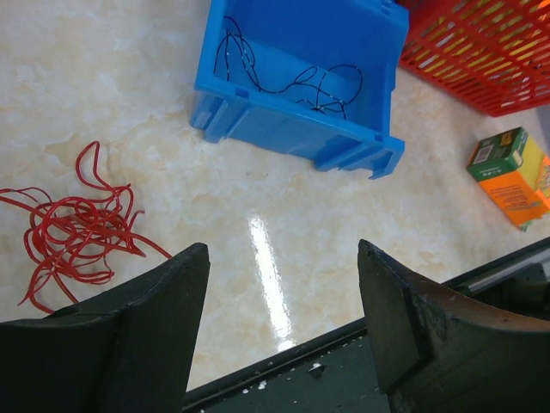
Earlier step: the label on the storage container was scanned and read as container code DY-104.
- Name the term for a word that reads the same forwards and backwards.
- A word that reads the same in both directions is called a palindrome.
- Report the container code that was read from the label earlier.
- The container code was DY-104.
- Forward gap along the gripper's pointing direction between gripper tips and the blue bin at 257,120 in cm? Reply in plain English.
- The along-axis distance from the fingertips to the blue bin at 257,120 works out to 17.7 cm.
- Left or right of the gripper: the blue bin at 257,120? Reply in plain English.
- To center on the blue bin at 257,120, the arm must translate left.
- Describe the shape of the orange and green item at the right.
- It is a box-like shape with flat sides and straight edges.
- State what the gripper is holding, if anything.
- The gripper's fingers are open and it isn't holding anything.
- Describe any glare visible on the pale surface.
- A bright, narrow streak of reflected light runs along the pale surface near the middle of the photo.
